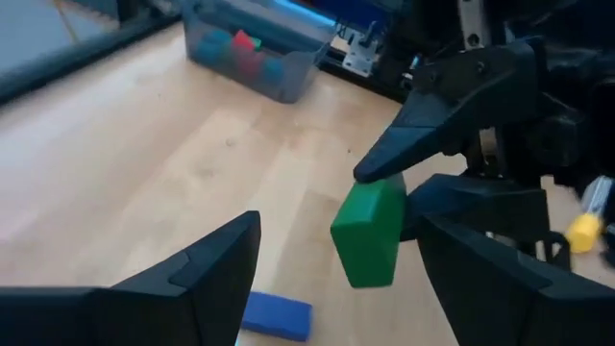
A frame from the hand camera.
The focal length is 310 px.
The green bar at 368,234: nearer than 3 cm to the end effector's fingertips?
Yes
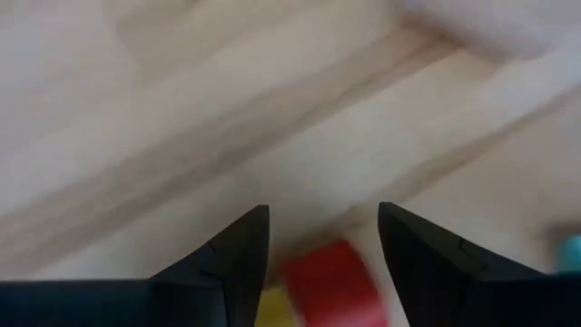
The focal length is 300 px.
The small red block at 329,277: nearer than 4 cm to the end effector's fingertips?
Yes
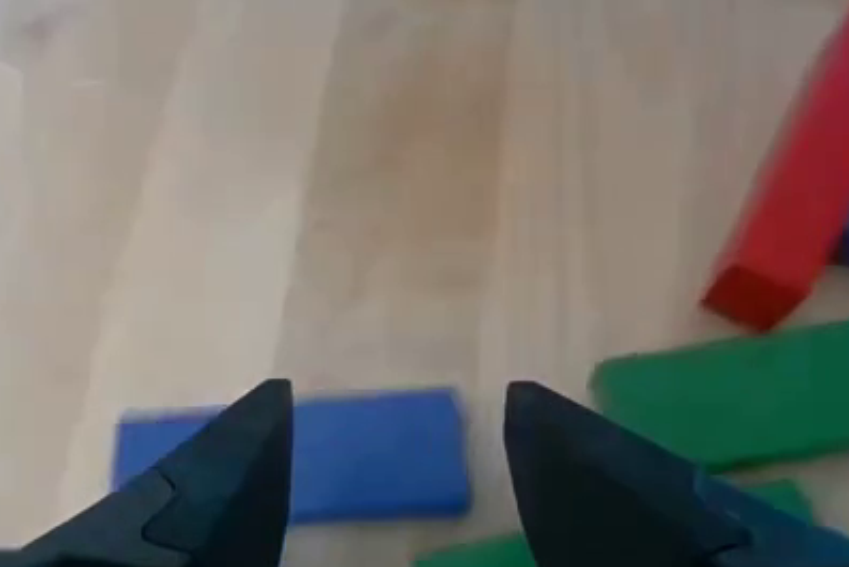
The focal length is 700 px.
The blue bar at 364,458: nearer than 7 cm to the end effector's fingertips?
Yes
